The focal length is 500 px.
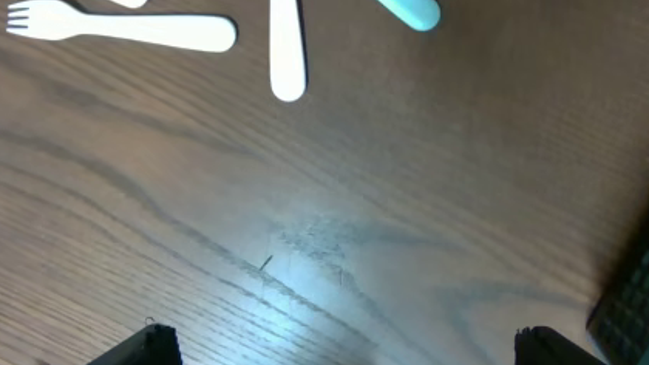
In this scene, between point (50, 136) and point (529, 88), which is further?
point (50, 136)

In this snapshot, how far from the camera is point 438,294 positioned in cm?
32.4

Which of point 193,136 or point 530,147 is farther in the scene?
point 193,136

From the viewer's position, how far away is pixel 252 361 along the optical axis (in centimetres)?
34.3

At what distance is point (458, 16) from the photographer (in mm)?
310

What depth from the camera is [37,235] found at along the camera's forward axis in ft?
1.17

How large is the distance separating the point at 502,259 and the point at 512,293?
0.075 feet

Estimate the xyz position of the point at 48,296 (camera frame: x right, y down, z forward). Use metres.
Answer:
(-0.193, 0.080, 0.358)

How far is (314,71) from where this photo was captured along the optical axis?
0.32 metres

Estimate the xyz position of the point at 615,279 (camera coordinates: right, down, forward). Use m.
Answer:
(0.184, 0.061, 0.309)

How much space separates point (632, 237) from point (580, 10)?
0.14 m

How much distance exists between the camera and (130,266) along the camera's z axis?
34.9 cm

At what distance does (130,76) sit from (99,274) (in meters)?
0.14

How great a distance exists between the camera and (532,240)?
314mm

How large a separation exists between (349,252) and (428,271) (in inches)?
2.06

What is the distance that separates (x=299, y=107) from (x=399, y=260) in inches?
4.67

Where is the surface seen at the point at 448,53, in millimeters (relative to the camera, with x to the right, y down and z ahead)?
(78, -81, 312)

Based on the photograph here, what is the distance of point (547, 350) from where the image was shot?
0.08 m

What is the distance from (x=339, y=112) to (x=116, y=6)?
164mm

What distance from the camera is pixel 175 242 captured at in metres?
0.34

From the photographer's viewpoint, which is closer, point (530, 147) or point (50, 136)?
point (530, 147)
